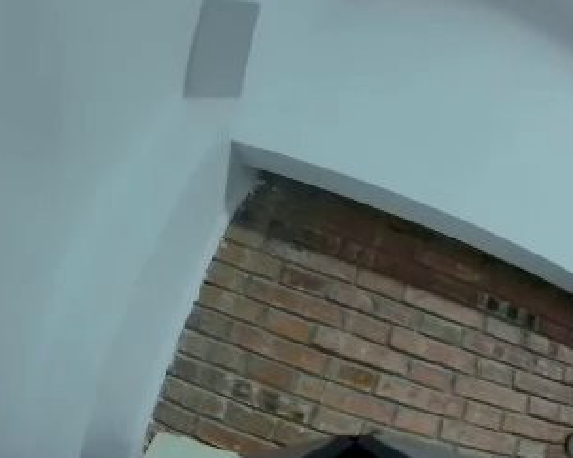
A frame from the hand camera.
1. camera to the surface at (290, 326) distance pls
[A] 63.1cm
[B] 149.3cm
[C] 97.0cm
[A]
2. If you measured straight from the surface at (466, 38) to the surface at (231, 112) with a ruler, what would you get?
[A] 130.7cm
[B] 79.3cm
[B]
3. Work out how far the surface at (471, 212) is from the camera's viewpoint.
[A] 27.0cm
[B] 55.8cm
[B]
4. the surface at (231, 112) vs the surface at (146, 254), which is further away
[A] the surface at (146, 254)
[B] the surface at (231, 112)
[B]
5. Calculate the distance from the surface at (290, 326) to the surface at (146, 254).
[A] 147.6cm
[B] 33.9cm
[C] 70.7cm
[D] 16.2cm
[B]
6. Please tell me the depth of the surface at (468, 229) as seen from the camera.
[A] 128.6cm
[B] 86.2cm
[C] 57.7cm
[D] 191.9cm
[C]
